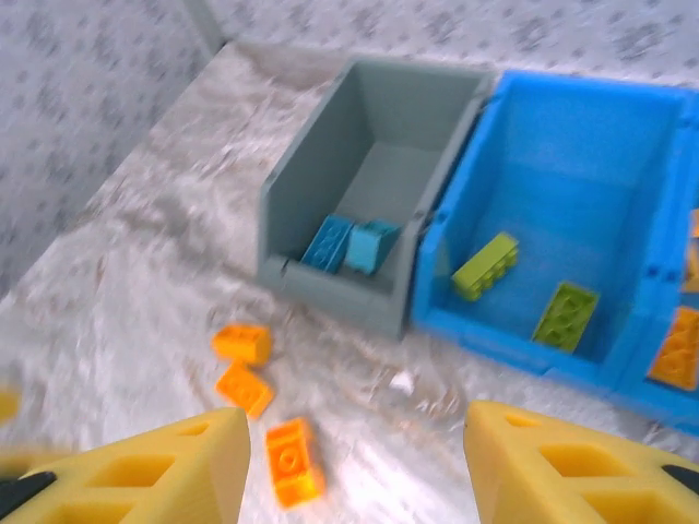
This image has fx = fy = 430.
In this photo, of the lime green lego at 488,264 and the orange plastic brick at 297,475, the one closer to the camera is the orange plastic brick.
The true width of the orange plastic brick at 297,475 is 3.4 centimeters.
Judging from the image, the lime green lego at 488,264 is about 7.0 centimeters long.
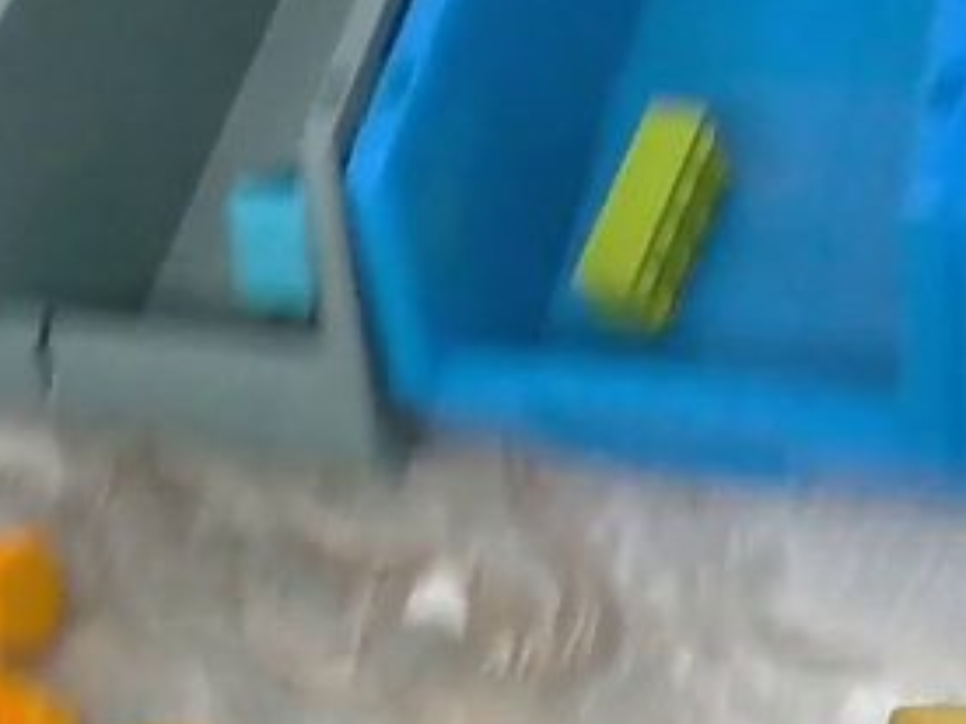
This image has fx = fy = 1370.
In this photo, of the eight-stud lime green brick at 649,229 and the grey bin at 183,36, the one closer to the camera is the eight-stud lime green brick.
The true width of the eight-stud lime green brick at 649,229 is 3.3 centimeters.
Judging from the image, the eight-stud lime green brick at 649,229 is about 7.2 centimeters long.
